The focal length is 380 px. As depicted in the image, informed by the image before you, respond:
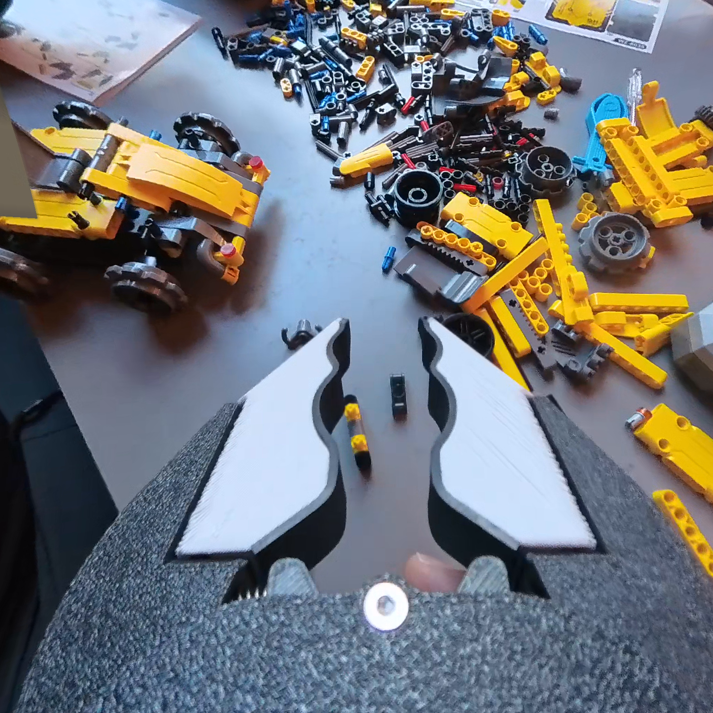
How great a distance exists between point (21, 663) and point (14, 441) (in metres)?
0.146

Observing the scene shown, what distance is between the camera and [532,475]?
72 mm

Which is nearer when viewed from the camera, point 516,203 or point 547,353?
point 547,353

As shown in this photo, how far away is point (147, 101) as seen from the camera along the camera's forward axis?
0.312 metres

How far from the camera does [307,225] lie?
0.256 m

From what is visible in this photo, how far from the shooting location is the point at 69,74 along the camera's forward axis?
0.328 m

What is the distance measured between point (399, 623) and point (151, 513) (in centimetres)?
4.7

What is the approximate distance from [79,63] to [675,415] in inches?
19.35

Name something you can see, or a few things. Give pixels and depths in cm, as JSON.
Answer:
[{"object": "desk", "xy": [309, 252], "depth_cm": 24.9}, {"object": "small black connector", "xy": [398, 394], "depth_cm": 20.1}]

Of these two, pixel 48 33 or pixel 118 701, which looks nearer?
pixel 118 701

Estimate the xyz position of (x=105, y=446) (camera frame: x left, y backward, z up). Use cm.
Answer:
(13.0, -21.2, -4.7)

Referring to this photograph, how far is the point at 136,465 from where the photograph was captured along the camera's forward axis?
0.207 meters

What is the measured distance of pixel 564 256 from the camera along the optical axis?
22.1 cm

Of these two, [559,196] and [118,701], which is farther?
[559,196]

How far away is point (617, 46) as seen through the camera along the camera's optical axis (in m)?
0.300

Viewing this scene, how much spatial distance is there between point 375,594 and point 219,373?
189 millimetres

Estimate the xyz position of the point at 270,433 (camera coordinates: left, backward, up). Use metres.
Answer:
(0.019, -0.087, -0.017)

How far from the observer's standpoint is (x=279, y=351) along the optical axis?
224 millimetres
